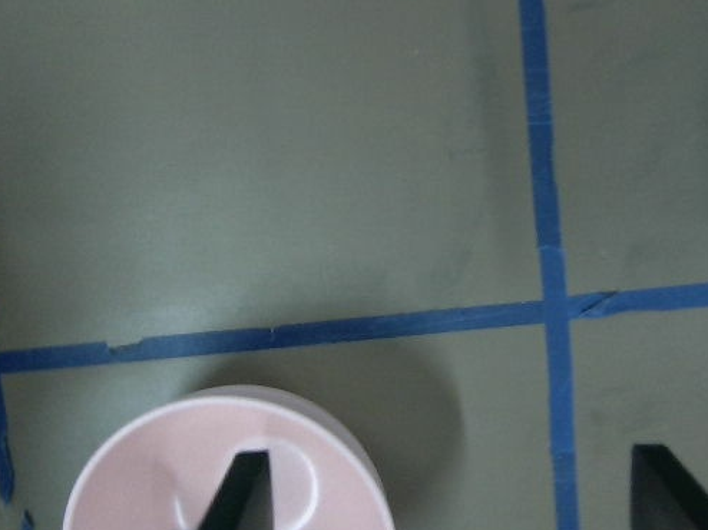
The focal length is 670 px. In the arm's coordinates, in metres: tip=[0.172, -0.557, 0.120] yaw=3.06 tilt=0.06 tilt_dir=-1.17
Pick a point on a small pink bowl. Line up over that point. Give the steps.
Small pink bowl: pixel (148, 483)
Going straight down, the gripper lands at: (437, 354)
Gap right in the image ≈ -0.118 m
Gap up in the image ≈ -0.047 m
Image right, in the arm's axes = (cos(yaw), sin(yaw)) = (cos(3.06), sin(3.06)) = (-0.997, 0.082)
Image up, in the arm's axes = (-sin(yaw), cos(yaw)) = (-0.082, -0.997)
Move = gap right × image right + gap up × image up = -0.118 × (-0.997, 0.082) + (-0.047) × (-0.082, -0.997) = (0.121, 0.037) m
New position = tip + move = (0.172, -0.557) + (0.121, 0.037) = (0.293, -0.520) m
Length of the move = √(0.121² + 0.037²) = 0.127 m
Lined up before the move (within 0.02 m)? 0.127 ≥ 0.02, so no
